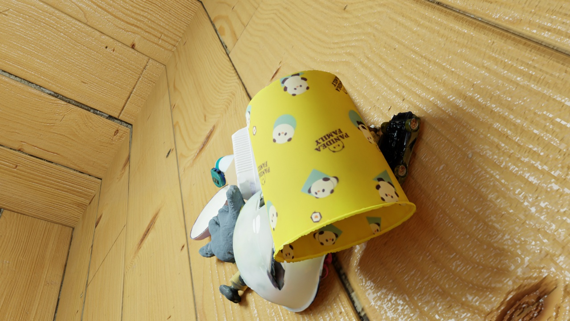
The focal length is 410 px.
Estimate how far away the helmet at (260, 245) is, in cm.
82.0
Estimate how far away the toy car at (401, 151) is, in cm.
73.3
